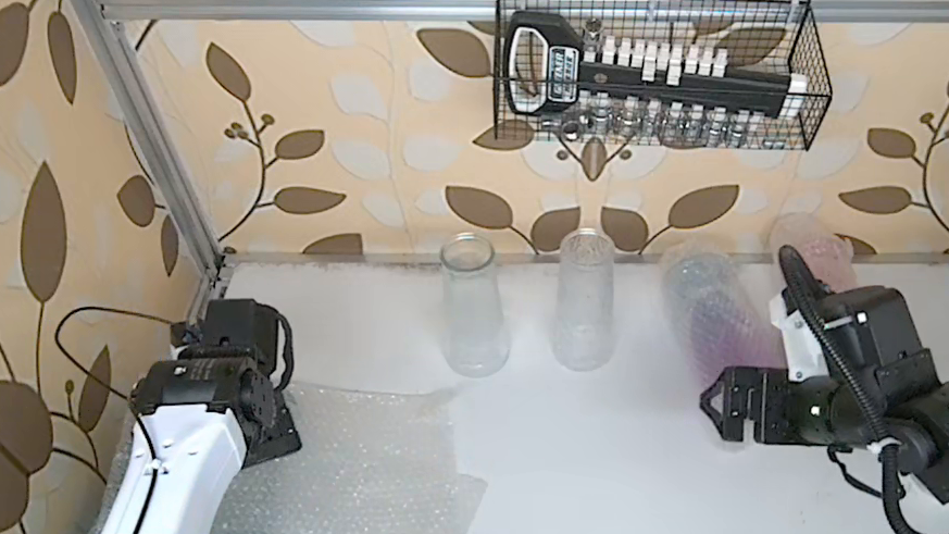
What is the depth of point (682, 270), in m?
1.097
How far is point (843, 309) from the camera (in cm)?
59.0
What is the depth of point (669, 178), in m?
1.148
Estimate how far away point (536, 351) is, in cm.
111.6
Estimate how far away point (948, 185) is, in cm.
116.3
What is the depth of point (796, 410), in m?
0.677
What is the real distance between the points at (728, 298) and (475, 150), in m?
0.403
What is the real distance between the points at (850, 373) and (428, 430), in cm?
59.6
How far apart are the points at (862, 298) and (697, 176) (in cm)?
59.6
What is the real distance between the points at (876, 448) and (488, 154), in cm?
73.2
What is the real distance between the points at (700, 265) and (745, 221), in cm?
16.2
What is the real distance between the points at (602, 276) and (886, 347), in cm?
45.3
